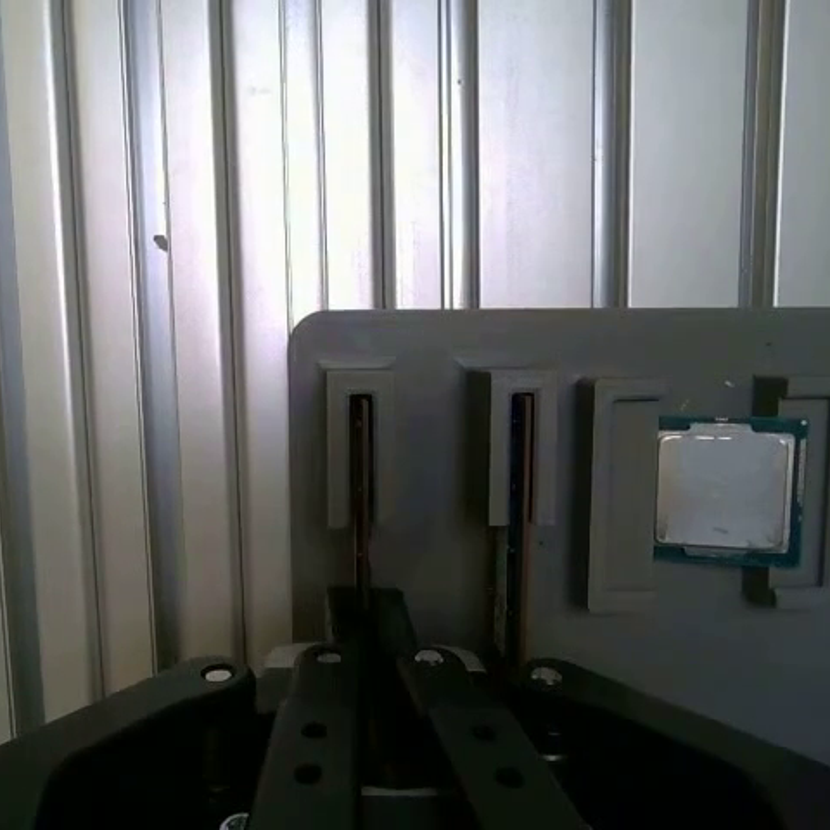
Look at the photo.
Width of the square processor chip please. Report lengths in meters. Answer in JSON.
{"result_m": 0.033}

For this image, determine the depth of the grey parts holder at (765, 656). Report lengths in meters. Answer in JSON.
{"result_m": 0.179}

